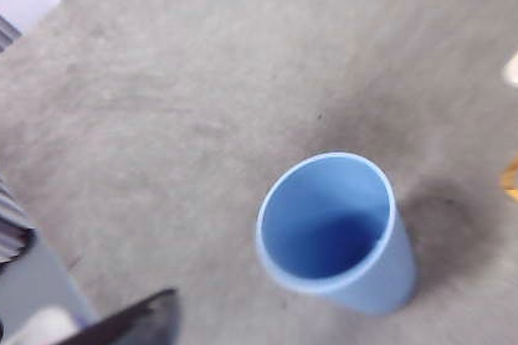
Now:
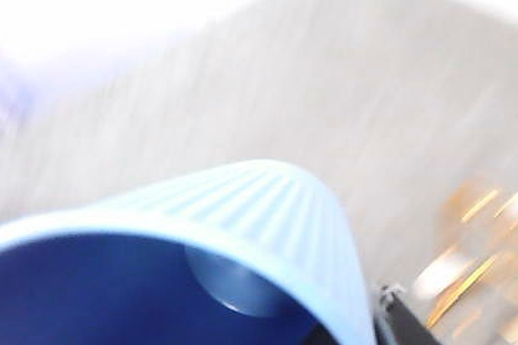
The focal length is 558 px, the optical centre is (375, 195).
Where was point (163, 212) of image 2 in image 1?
moved
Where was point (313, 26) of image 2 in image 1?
out of view
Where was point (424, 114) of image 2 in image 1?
out of view
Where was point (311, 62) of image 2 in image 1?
out of view
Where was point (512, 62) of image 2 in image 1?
out of view
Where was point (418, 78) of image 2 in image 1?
out of view
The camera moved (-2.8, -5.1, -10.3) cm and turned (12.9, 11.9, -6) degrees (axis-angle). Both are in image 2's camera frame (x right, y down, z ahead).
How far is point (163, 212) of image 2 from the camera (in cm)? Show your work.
Match in image 1: it moved, so can't triangulate
Depth ≈ 8.7 cm
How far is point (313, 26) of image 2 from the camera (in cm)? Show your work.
Match in image 1: out of view, so can't triangulate
Depth ≈ 78.9 cm
